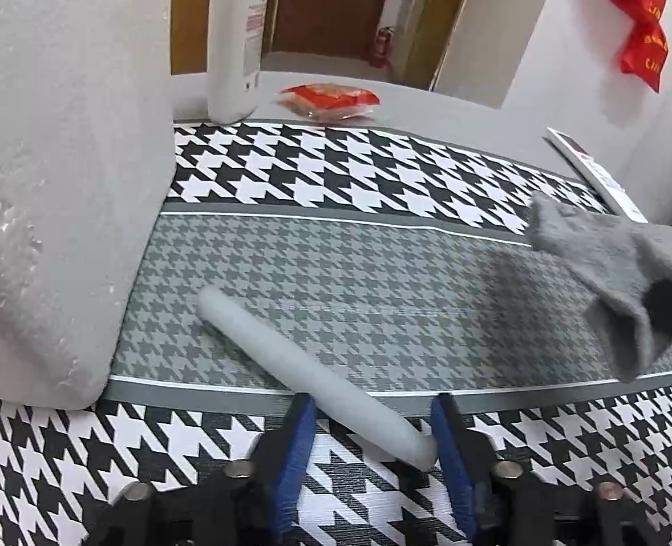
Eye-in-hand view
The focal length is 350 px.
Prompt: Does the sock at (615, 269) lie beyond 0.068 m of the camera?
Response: Yes.

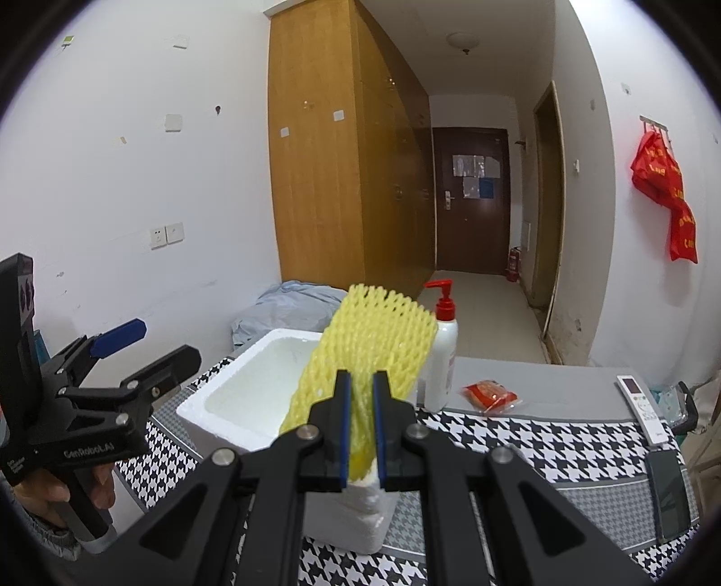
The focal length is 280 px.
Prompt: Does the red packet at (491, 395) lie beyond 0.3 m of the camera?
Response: Yes.

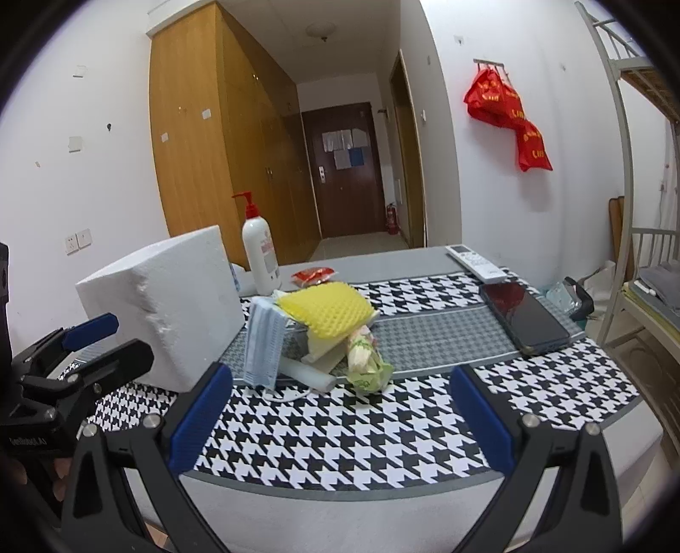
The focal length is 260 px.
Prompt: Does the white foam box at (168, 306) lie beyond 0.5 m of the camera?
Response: No.

